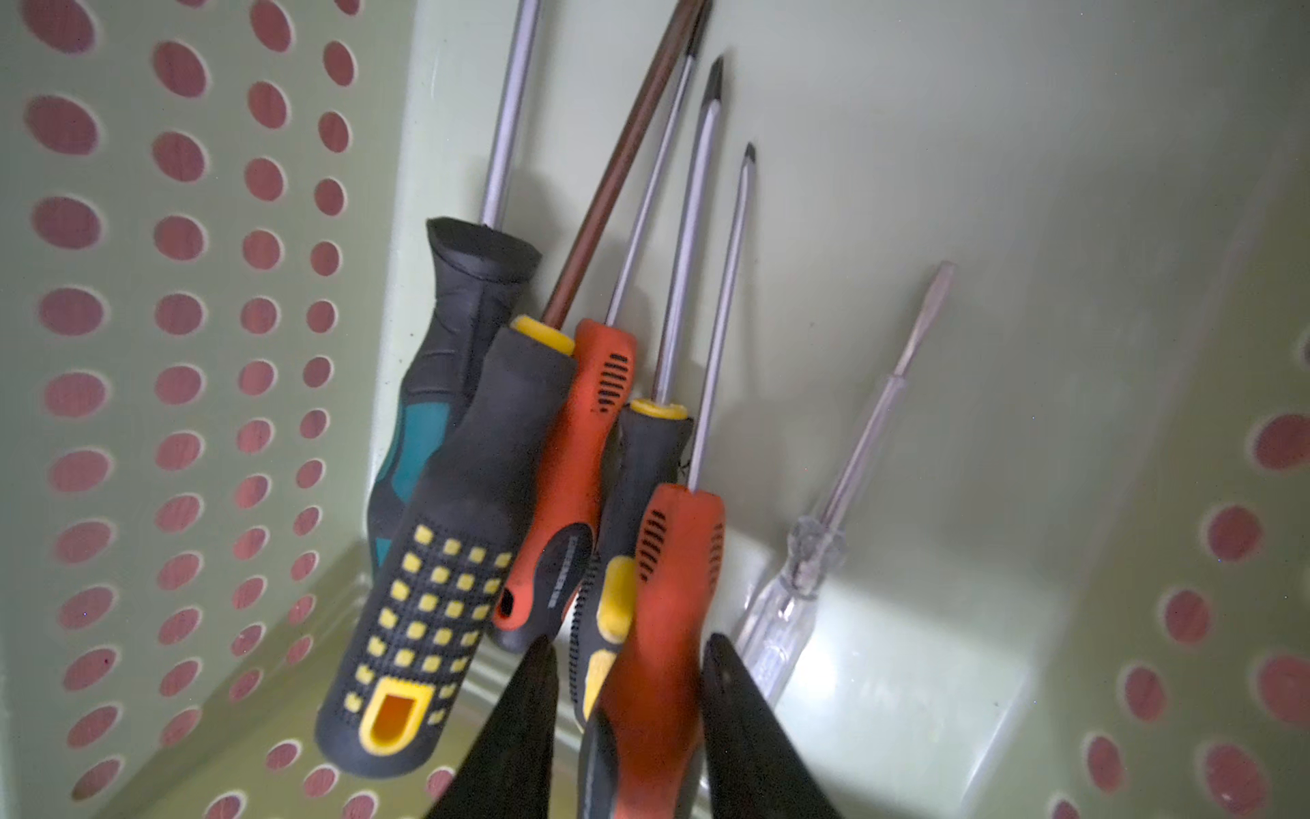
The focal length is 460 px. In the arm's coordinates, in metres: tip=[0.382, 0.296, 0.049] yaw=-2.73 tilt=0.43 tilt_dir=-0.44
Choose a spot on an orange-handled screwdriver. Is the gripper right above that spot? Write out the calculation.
Orange-handled screwdriver: at (673, 568)
Spot straight below the gripper: (642, 667)
Error right in the picture ≈ 0.006 m
Error up in the picture ≈ 0.021 m
Picture right, in the arm's axes = (cos(yaw), sin(yaw)) = (cos(-2.73), sin(-2.73)) = (-0.916, -0.400)
Picture up, in the arm's axes = (-sin(yaw), cos(yaw)) = (0.400, -0.916)
Move = error right · picture right + error up · picture up = 0.006 · (-0.916, -0.400) + 0.021 · (0.400, -0.916) = (0.003, -0.022) m
Goal = tip + move = (0.382, 0.296) + (0.003, -0.022) = (0.385, 0.274) m
Distance to move = √(0.003² + (-0.022)²) = 0.022 m
Lined up (within 0.02 m)? 0.022 ≥ 0.02, so no
